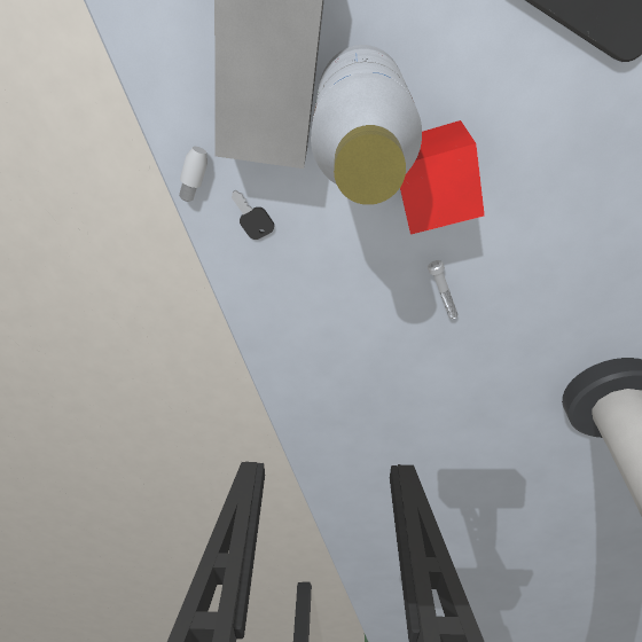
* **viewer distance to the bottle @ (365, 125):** 21 cm
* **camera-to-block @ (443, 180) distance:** 30 cm
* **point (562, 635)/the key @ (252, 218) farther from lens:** point (562, 635)
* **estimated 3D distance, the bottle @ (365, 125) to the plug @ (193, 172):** 17 cm
